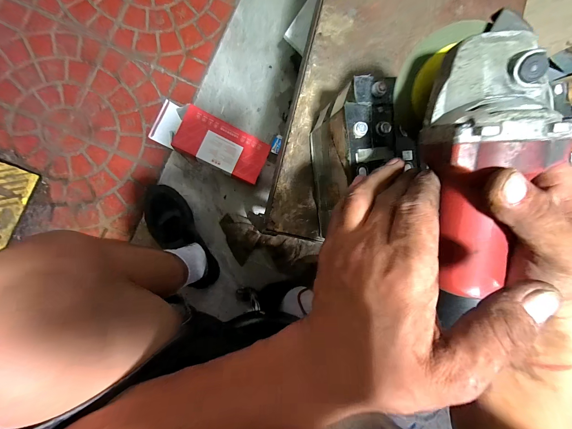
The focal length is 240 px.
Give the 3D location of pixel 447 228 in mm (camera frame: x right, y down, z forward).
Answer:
(117, 10, 173)

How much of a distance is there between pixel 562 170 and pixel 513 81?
75 mm

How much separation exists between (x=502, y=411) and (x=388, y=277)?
0.759 ft

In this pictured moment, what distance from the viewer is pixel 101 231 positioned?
616mm

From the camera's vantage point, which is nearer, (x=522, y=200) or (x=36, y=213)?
(x=522, y=200)

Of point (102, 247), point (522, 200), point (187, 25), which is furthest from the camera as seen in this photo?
point (187, 25)

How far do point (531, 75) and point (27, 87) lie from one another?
94.4 centimetres

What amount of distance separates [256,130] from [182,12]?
0.368m

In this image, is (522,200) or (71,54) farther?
(71,54)

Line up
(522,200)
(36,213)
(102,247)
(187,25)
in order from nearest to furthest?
(522,200) < (102,247) < (36,213) < (187,25)

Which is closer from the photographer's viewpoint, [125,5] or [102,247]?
[102,247]

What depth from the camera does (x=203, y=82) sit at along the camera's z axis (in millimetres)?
652

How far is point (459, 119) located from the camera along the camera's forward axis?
15.0 cm

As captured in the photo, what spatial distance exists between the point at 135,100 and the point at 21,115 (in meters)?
0.270

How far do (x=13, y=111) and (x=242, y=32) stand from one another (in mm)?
612

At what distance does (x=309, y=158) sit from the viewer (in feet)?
1.116

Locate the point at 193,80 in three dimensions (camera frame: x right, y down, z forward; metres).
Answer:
(-0.250, -0.360, 0.648)

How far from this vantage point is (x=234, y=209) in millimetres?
676

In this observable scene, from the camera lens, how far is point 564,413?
8.07 inches

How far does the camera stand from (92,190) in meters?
0.612

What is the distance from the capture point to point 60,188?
23.75 inches

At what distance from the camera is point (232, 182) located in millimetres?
672

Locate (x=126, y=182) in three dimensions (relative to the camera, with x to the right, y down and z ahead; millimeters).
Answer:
(-412, -83, 621)
